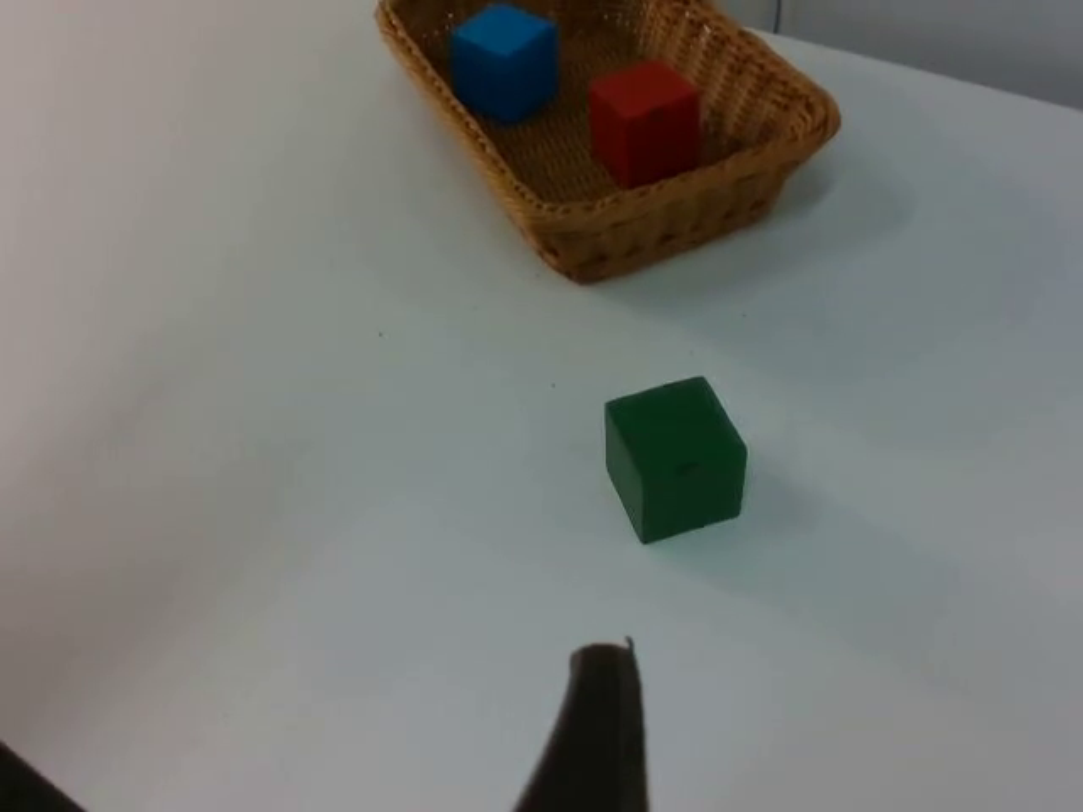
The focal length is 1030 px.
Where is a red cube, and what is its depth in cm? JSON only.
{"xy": [645, 109], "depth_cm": 58.9}
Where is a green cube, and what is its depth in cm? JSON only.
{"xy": [674, 449], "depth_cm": 44.1}
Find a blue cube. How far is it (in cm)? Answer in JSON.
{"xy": [505, 46], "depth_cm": 65.0}
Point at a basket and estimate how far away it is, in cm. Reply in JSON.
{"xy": [596, 229], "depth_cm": 53.4}
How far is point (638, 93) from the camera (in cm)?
60.0
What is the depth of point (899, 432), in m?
0.504
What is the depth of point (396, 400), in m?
0.540
